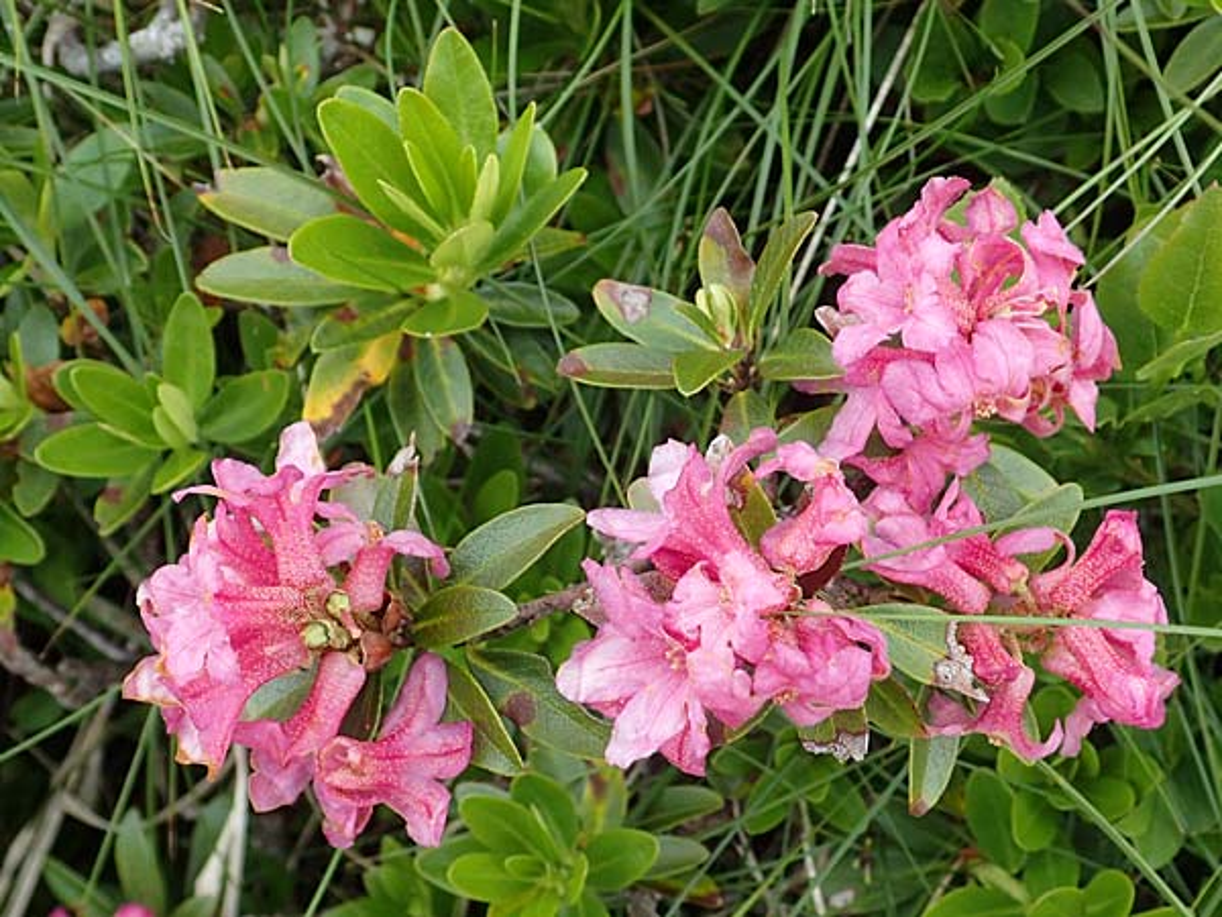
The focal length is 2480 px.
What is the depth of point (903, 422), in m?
0.334
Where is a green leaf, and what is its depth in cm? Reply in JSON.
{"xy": [269, 280], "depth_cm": 39.9}
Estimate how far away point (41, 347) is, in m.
0.443
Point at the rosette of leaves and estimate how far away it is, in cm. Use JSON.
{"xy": [402, 237], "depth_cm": 39.6}
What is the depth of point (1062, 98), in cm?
43.2
